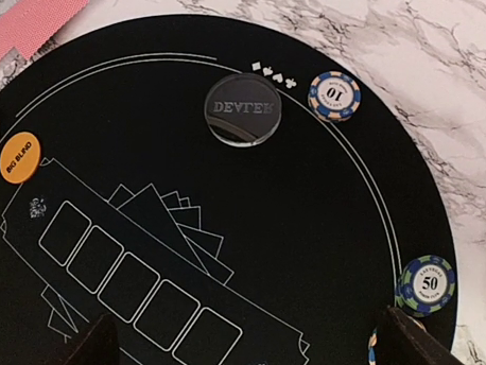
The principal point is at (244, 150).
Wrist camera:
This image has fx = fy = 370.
Input: Express the location of the orange Big Blind button relative to the camera as a 3D vector in inches, with the axes being x right, y down, z forward.
Output: (-8.0, 0.1, 11.4)
